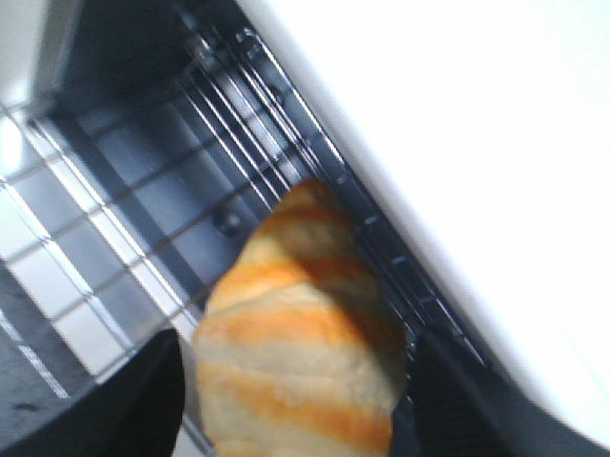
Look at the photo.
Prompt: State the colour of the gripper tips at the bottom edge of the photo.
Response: The gripper tips are black.

Prompt: Give the depth of the bread at x=303, y=363 relative to the camera.
Response: It's roughly 16.6 centimeters from the lens.

Prompt: Depth of the surface at x=355, y=131 from the viewer?
Response: About 9.7 centimeters from the camera.

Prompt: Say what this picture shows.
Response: A bread-like item with orange-brown and pale bands sits on a metal rack beside a large white surface, with dark gripper tips at the bottom edge.

Prompt: Checking: how far is the surface at x=104, y=190 from my camera right now?
Response: About 22.7 centimeters from the camera.

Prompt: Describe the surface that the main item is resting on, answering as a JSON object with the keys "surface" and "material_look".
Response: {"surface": "rack of parallel bars", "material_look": "shiny metal"}

